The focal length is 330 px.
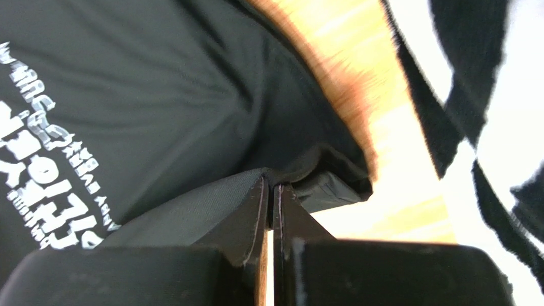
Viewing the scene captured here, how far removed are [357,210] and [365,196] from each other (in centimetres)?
2.4

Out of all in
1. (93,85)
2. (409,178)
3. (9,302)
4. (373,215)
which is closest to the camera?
(9,302)

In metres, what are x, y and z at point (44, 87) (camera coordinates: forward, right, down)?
(0.276, -0.194, -0.056)

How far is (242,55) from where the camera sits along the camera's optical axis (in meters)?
0.229

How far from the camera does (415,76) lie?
0.191 metres

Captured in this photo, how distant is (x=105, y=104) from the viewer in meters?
0.268

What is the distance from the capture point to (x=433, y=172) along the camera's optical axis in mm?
214

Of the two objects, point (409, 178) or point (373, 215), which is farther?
point (373, 215)

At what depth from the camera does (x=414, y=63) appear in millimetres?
189

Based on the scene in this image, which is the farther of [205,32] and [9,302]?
[205,32]

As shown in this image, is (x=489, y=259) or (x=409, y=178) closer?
(x=489, y=259)

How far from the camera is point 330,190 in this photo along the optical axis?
0.710ft

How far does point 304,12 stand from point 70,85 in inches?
7.97

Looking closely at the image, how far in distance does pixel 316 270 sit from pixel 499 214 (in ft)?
0.710

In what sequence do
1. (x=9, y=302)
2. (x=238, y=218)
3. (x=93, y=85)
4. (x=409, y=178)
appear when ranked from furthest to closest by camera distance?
(x=93, y=85)
(x=409, y=178)
(x=238, y=218)
(x=9, y=302)

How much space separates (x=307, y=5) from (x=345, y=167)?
0.349 ft

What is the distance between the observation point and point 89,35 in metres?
0.255

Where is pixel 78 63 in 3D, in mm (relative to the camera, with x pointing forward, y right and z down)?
(264, -159, -73)

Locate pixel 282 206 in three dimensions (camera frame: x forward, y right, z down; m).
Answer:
(0.104, 0.003, 0.017)

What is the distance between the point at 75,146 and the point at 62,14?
0.354 ft

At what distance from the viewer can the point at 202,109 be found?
24.9 centimetres

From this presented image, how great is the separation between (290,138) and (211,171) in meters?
0.070

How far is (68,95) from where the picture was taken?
27.3cm
